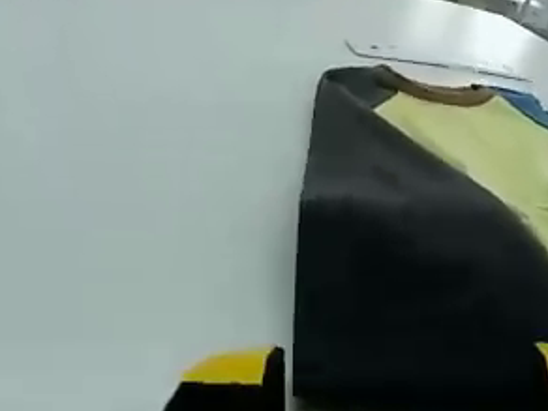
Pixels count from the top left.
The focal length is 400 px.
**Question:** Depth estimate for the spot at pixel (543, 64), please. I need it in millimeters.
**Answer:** 575 millimeters

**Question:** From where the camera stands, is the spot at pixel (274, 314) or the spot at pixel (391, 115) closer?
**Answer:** The spot at pixel (274, 314)

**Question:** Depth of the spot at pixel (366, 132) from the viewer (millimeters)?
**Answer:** 245 millimeters

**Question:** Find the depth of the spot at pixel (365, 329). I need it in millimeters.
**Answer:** 138 millimeters

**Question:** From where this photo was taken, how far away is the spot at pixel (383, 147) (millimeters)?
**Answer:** 225 millimeters

